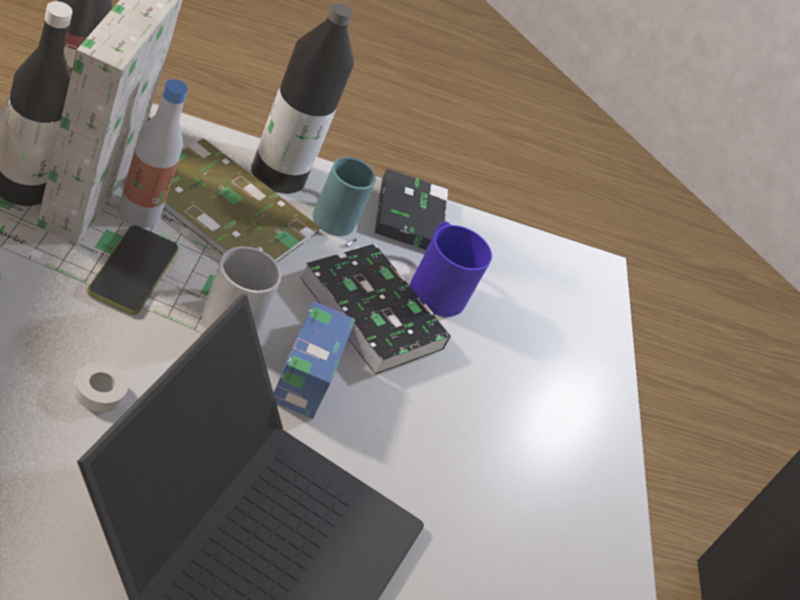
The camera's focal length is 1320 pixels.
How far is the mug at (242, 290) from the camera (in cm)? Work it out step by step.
True size ≈ 7.9 cm
Endpoints: (213, 280), (270, 301)
Size in pixels = √((270 - 213)² + (301 - 280)²) = 61 px
Depth = focal length × true size / size in pixels = 1320 × 7.9 / 61 = 171.0 cm
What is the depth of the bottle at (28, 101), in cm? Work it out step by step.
True size ≈ 6.8 cm
Endpoints: (10, 97), (62, 109)
Size in pixels = √((62 - 10)² + (109 - 97)²) = 53 px
Depth = focal length × true size / size in pixels = 1320 × 6.8 / 53 = 169.4 cm
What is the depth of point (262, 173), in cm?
197.8
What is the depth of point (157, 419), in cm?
142.9
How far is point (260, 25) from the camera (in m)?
3.876
